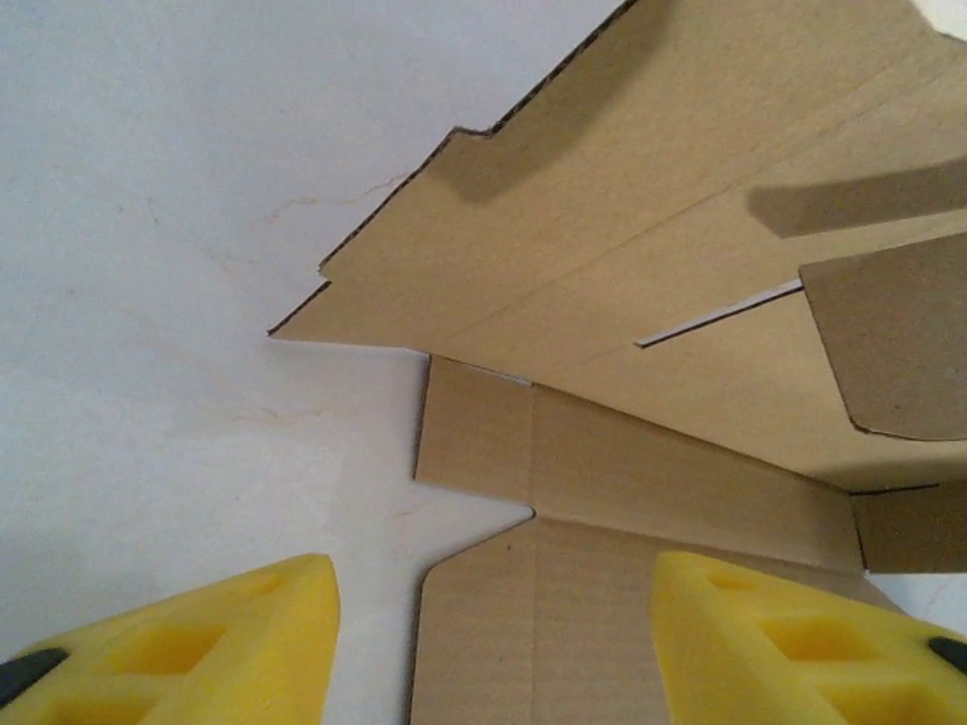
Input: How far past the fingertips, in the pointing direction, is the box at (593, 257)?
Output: Around 0.07 m
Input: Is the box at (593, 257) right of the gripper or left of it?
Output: Right
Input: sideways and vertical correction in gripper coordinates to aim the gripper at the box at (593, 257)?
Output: Right by 0.02 m and up by 0.03 m
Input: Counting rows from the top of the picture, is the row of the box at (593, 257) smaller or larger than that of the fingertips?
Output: Smaller
